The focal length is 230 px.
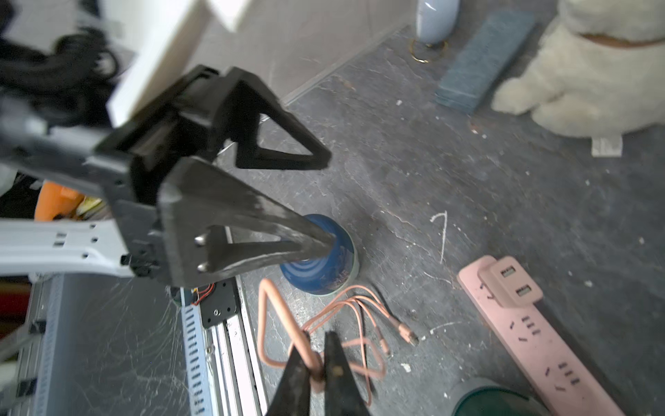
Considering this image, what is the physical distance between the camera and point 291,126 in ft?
0.527

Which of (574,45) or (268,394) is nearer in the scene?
(574,45)

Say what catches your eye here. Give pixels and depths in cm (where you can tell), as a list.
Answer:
- pink power strip (539,342): 23.1 cm
- navy blue meat grinder (321,266): 24.3 cm
- pink multi-head cable (290,323)

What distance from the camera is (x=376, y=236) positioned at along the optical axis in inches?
13.55

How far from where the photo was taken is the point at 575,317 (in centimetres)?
24.8

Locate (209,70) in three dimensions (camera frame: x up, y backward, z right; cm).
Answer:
(7.7, -14.0, -6.6)

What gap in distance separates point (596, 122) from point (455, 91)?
154 mm

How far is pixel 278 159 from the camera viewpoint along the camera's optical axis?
175 mm

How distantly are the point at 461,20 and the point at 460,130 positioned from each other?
218mm

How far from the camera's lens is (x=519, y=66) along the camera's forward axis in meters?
0.353

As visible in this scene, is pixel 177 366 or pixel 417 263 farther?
pixel 177 366

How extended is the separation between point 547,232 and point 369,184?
22.5 centimetres

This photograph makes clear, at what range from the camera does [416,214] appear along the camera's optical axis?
0.336 m

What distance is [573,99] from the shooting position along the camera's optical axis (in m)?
0.266

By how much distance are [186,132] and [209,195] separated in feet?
0.153

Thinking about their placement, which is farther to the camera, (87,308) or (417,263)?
(87,308)

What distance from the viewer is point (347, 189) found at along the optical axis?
0.384m

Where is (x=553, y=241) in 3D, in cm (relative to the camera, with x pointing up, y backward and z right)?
(-3.7, -27.4, 27.5)
